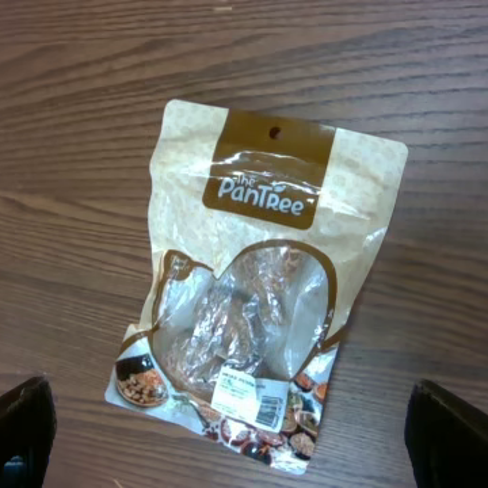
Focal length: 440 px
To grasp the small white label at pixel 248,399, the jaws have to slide right.
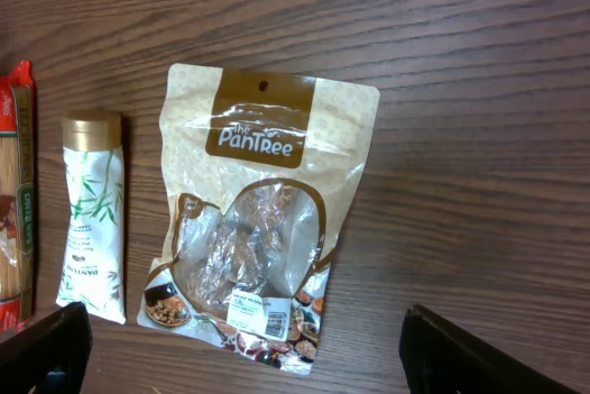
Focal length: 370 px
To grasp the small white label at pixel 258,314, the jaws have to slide right.
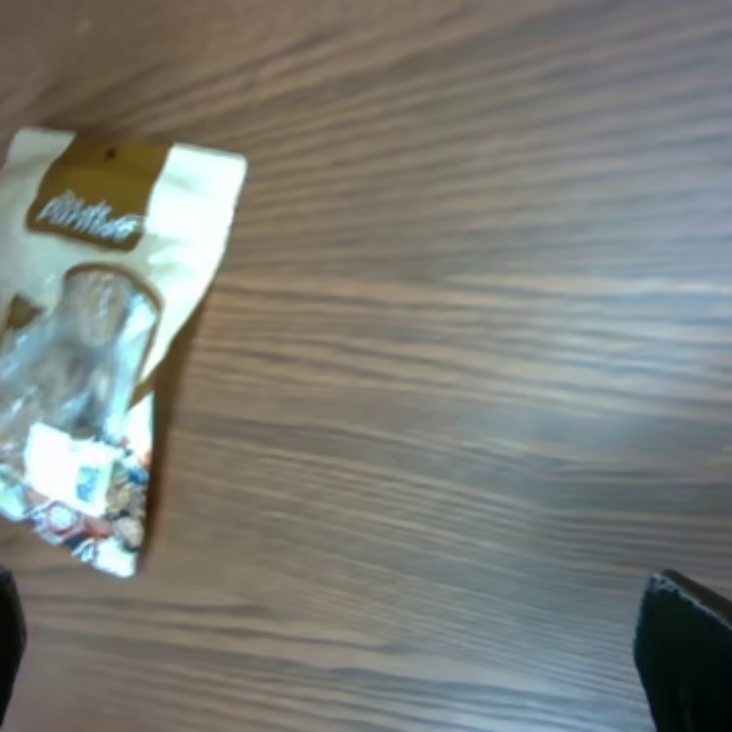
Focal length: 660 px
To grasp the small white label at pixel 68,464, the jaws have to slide left.
